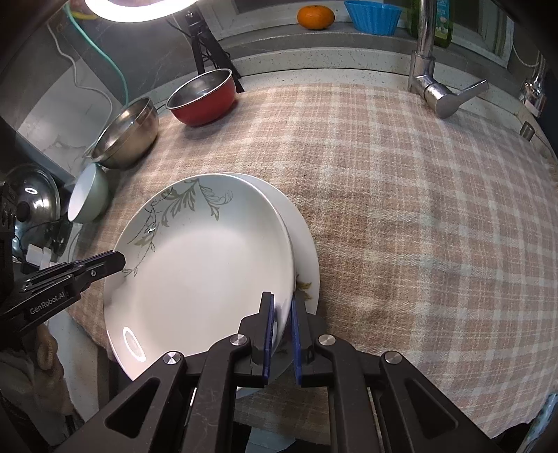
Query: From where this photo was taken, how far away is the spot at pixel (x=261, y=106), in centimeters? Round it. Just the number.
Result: 26
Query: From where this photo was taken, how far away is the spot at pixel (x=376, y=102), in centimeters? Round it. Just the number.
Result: 22
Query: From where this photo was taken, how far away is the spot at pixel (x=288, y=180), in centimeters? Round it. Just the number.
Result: 20
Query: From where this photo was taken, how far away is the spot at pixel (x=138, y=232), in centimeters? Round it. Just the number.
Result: 18
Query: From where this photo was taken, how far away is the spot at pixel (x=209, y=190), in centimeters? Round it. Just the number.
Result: 17
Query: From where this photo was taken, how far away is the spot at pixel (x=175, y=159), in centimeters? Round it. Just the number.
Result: 26
